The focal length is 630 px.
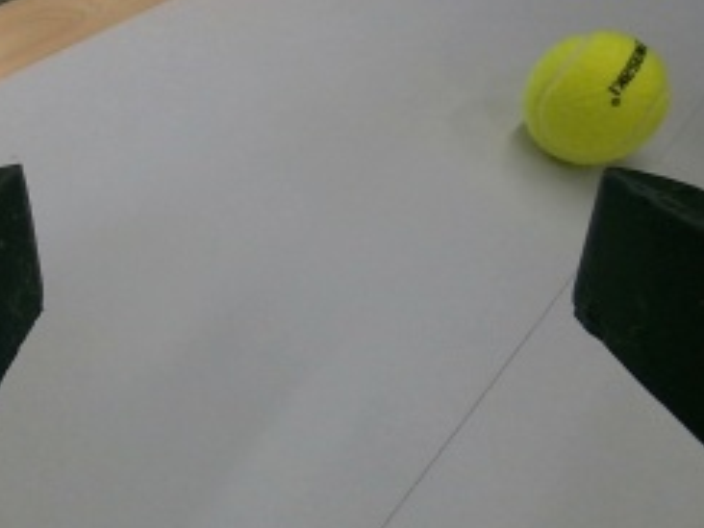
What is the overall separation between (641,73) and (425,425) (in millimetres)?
197

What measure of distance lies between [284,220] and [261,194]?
0.77 inches

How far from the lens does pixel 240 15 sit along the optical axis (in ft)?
1.300

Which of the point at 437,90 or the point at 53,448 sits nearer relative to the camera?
the point at 53,448

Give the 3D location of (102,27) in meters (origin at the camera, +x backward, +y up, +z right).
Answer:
(-0.406, 0.162, -0.171)

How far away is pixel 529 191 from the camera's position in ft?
1.111

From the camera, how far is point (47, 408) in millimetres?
218

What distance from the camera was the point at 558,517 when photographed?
9.21 inches

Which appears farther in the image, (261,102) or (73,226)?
(261,102)

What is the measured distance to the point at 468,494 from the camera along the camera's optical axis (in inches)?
9.15

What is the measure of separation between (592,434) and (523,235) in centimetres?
10.1

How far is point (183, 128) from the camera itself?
322mm

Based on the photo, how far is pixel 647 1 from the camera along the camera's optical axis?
48.8 centimetres

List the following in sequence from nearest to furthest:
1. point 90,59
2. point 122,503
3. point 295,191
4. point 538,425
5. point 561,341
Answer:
point 122,503, point 538,425, point 561,341, point 295,191, point 90,59

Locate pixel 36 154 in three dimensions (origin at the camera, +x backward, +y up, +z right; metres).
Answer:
(-0.293, 0.055, -0.157)

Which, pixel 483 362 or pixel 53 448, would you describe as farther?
pixel 483 362

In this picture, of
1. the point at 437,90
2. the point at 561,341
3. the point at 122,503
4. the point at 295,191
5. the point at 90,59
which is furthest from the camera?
the point at 437,90

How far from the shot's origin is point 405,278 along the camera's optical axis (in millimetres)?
288

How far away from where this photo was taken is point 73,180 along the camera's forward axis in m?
0.287

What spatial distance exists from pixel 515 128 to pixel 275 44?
0.152 metres

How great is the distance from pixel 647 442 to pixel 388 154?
0.581 ft

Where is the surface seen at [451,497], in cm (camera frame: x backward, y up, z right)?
(-23.1, -8.3, 3.4)

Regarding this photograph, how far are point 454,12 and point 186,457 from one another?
35.0 centimetres
